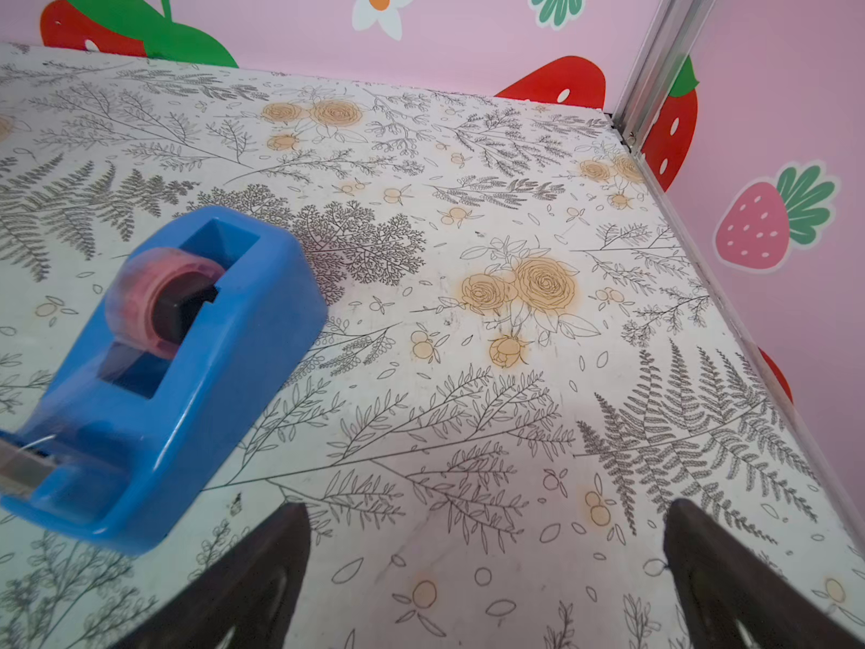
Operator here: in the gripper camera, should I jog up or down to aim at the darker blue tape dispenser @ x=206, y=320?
Up.
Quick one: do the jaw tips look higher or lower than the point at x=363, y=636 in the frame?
Higher.
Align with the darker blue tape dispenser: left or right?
Left.
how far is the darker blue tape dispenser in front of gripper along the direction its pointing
Approx. 5.4 cm.
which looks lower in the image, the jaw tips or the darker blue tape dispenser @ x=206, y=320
The jaw tips.
